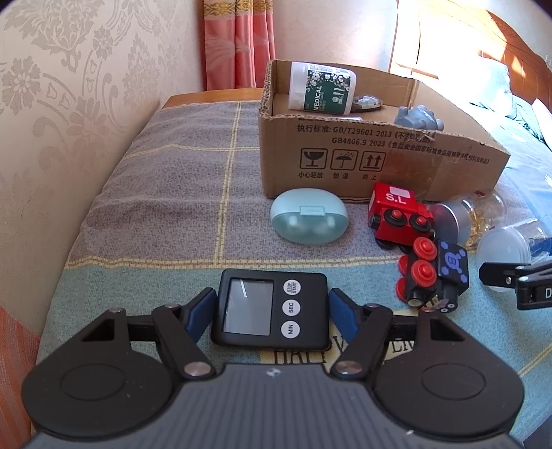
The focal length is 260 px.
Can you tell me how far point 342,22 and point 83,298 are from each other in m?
1.53

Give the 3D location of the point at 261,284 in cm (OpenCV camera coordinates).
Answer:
(-0.7, 3.2, 15.5)

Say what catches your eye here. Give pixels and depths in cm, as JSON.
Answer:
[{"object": "mint case", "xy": [308, 219], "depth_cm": 17.9}, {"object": "plaid blanket", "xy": [165, 193], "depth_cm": 21.7}, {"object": "black digital timer", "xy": [270, 308], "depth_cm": 14.5}]

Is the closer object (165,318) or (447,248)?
(165,318)

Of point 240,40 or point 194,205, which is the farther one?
point 240,40

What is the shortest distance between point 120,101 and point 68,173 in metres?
0.15

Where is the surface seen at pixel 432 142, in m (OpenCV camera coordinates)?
(0.129, -0.071, 0.168)

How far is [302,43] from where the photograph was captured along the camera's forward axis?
1.09 meters

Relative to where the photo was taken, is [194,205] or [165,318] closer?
[165,318]

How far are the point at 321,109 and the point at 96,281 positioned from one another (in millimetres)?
315

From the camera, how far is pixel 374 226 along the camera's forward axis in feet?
0.60

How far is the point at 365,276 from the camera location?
0.566 feet

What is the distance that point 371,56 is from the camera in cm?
114.3

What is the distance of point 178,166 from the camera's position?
241 millimetres

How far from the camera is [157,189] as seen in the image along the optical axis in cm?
21.8

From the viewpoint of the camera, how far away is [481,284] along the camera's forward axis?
0.531ft

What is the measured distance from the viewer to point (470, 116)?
220 millimetres

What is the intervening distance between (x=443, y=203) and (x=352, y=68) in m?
0.28
